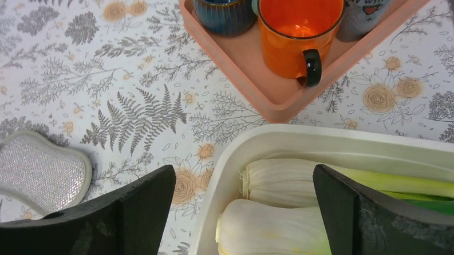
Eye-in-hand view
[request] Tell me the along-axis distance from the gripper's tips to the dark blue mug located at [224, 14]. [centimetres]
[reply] 23.4
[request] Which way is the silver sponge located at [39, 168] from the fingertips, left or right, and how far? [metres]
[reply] 0.274 to the left
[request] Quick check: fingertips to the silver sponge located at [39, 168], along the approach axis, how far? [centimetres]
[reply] 9.8
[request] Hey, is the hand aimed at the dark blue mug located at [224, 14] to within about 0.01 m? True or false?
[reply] false
